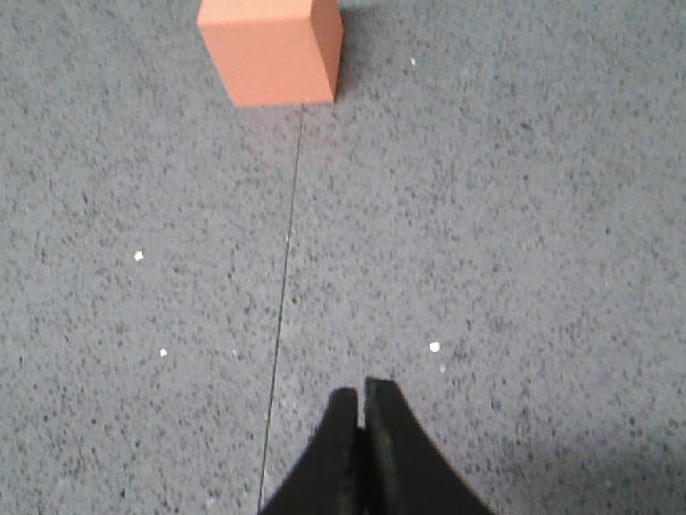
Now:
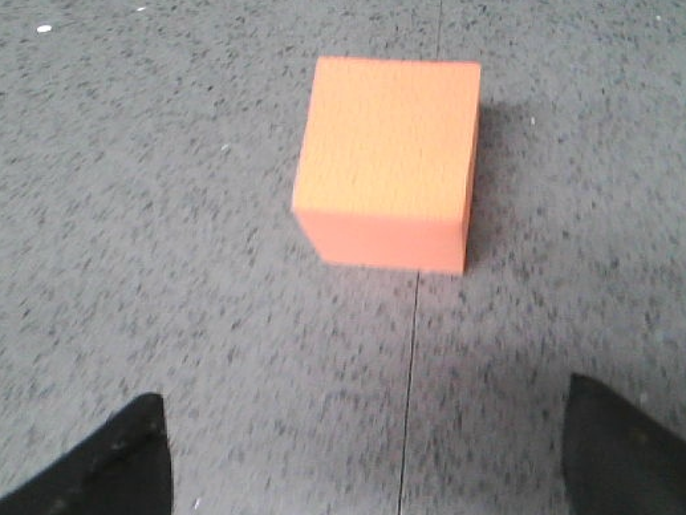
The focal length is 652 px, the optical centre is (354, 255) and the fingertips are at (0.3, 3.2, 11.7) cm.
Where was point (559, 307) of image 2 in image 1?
[401, 111]
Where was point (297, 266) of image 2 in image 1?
[215, 112]
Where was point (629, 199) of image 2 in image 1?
[448, 48]
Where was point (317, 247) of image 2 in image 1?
[227, 87]
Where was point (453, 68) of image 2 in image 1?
out of view
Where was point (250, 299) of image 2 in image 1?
[180, 135]
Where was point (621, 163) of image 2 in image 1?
[442, 28]
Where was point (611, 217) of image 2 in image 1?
[435, 58]
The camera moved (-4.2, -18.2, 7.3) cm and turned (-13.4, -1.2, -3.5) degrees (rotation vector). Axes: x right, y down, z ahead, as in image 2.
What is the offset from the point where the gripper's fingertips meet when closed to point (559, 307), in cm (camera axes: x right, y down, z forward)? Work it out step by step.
Match in image 1: (401, 111)
Lens distortion: small
Without the rotation = (401, 111) rotated by (13.4, 1.2, 3.5) degrees = (434, -57)
Shift in y = -57 - 307 = -364 px
Pixels from centre = -57 - 255 = -312 px
Depth = (focal length · move down - pixels from centre · move ahead) / shift = (652 · (-18.2) - (-312) · 7.3) / (-364) = (-11866.4 - (-2277.6)) / (-364) = -9588.8 / (-364) = 26.3 cm
Right of the camera = (x - centre x) · depth / focal length = (559 - 354) · 26.3 / 652 = 8.3 cm
Down from the camera = (y - centre y) · depth / focal length = (307 - 255) · 26.3 / 652 = 2.1 cm
From the fingertips = (right, down, depth) - fingertips = (8.3, 2.1, 26.3) - (0.3, 3.2, 11.7) = (8.0, -1.1, 14.6) cm
Between the fingers? no
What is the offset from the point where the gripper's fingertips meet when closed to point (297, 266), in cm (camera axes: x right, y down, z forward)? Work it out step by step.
Match in image 1: (215, 112)
Lens distortion: small
Without the rotation = (215, 112) rotated by (13.4, 1.2, 3.5) degrees = (233, -68)
Shift in y = -68 - 266 = -334 px
Pixels from centre = -68 - 255 = -323 px
Depth = (focal length · move down - pixels from centre · move ahead) / shift = (652 · (-18.2) - (-323) · 7.3) / (-334) = (-11866.4 - (-2357.9)) / (-334) = -9508.5 / (-334) = 28.5 cm
Right of the camera = (x - centre x) · depth / focal length = (297 - 354) · 28.5 / 652 = -2.5 cm
Down from the camera = (y - centre y) · depth / focal length = (266 - 255) · 28.5 / 652 = 0.5 cm
From the fingertips = (right, down, depth) - fingertips = (-2.5, 0.5, 28.5) - (0.3, 3.2, 11.7) = (-2.8, -2.7, 16.8) cm
Between the fingers? no
